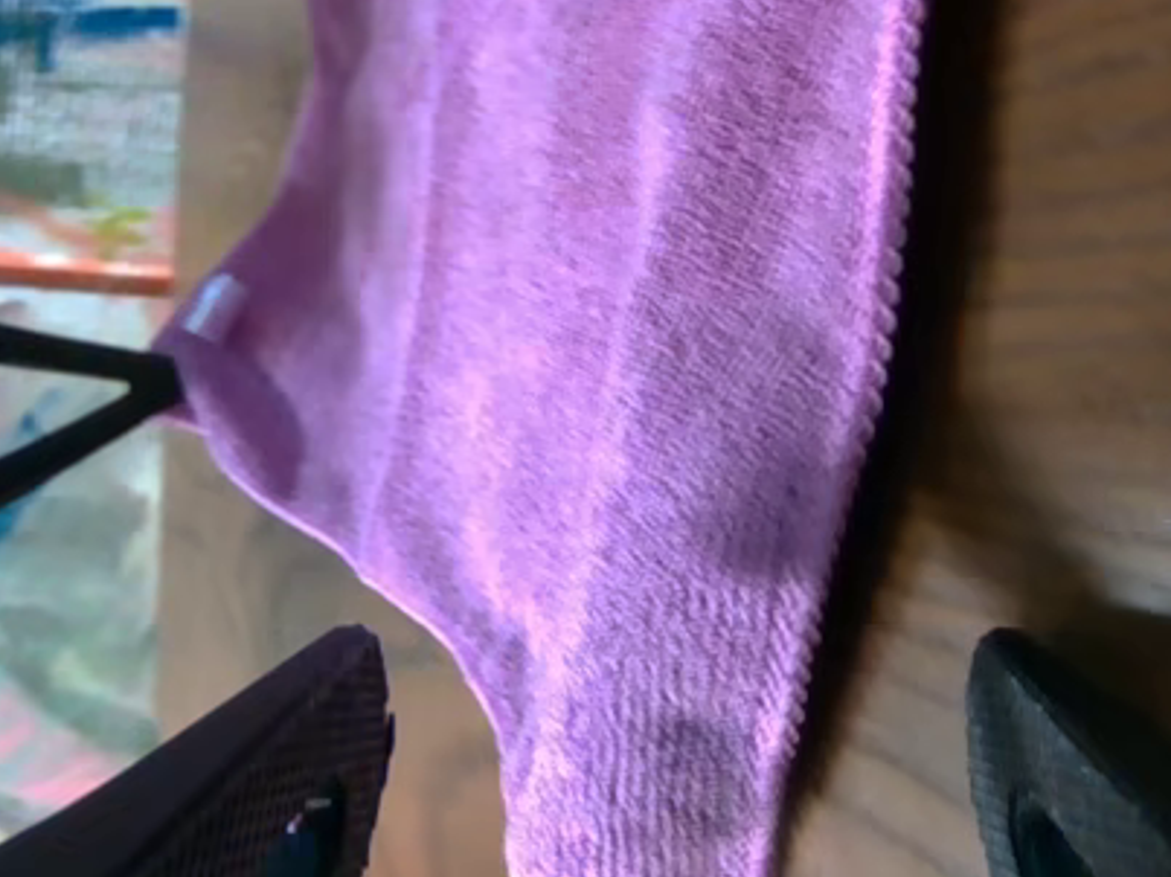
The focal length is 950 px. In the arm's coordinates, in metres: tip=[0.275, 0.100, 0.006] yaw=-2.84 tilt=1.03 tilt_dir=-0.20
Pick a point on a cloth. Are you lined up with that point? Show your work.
Cloth: at (533, 373)
Going straight down, the gripper lands at: (849, 657)
Offset right in the picture: about -0.082 m
Offset up in the picture: about 0.031 m
Picture right, in the arm's axes = (cos(yaw), sin(yaw)) = (cos(-2.84), sin(-2.84)) = (-0.955, -0.297)
Picture up, in the arm's axes = (-sin(yaw), cos(yaw)) = (0.297, -0.955)
Move = offset right * picture right + offset up * picture up = -0.082 * (-0.955, -0.297) + 0.031 * (0.297, -0.955) = (0.088, -0.005) m
New position = tip + move = (0.275, 0.100) + (0.088, -0.005) = (0.363, 0.095) m
Distance to move = sqrt(0.088^2 + (-0.005)^2) = 0.088 m
Lined up (within 0.02 m)? 0.088 >= 0.02, so no
